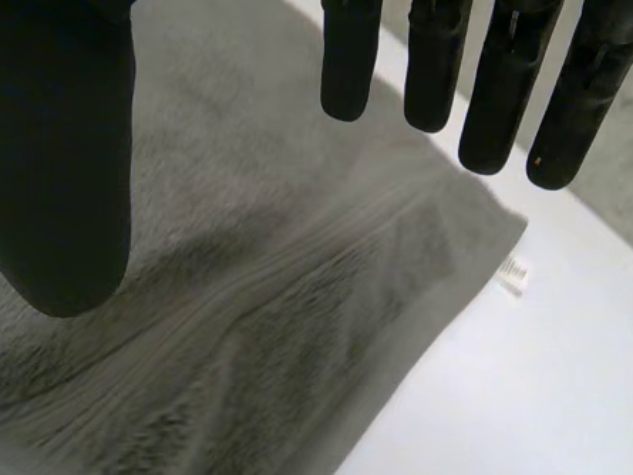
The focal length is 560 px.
Input: Please verify whether the lens is less than 26 centimetres from the small white tag. Write "absent" for anything that's not in the picture.
Output: No
Input: Quick one: the surface at 600,219 or the surface at 501,363, which is farther out from the camera?
Output: The surface at 600,219
Input: the surface at 608,334 vs the surface at 576,374, which is further away
Output: The surface at 608,334
